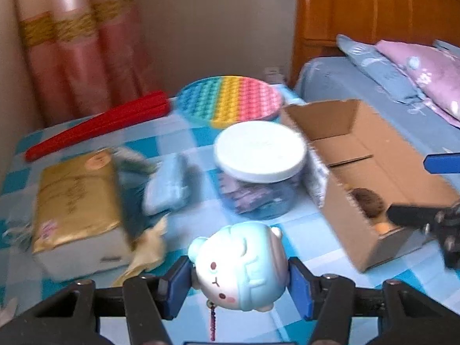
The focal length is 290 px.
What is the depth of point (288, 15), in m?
1.11
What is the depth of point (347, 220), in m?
0.28
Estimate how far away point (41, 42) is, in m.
0.46
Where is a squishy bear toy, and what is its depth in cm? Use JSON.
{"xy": [240, 272], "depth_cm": 12.3}
